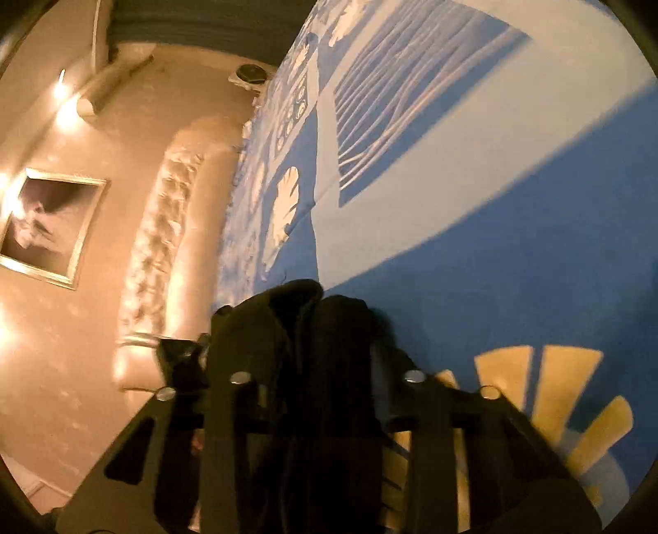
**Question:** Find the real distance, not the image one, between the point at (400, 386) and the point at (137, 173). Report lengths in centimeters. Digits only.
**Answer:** 219.6

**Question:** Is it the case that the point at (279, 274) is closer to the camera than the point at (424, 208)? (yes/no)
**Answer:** No.

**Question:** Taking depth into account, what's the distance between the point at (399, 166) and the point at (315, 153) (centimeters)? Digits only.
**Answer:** 13.1

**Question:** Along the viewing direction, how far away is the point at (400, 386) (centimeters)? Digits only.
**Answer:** 7.4

